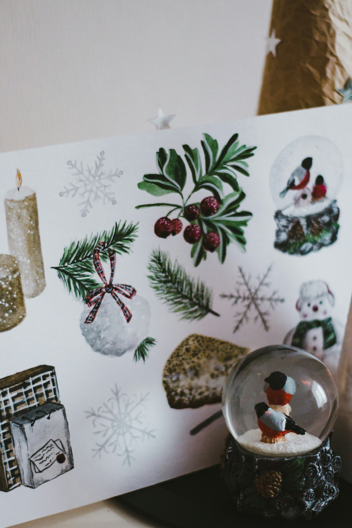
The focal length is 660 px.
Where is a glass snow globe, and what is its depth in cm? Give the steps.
Position in the image: (281, 433)
Edge pixels: (277, 345), (285, 517)
Size in pixels = √((285 − 277)² + (517 − 345)²) = 172 px
Real size ≈ 8.8 cm
Depth = focal length × real size / size in pixels = 660 × 8.8 / 172 = 33.8 cm
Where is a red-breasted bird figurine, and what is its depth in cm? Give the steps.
Position in the image: (275, 424)
Edge pixels: (254, 408), (304, 434)
Size in pixels = √((304 − 254)² + (434 − 408)²) = 56 px
Real size ≈ 2.8 cm
Depth = focal length × real size / size in pixels = 660 × 2.8 / 56 = 33.0 cm
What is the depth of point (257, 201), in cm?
36.7
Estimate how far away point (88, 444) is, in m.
0.355
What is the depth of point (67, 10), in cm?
36.4
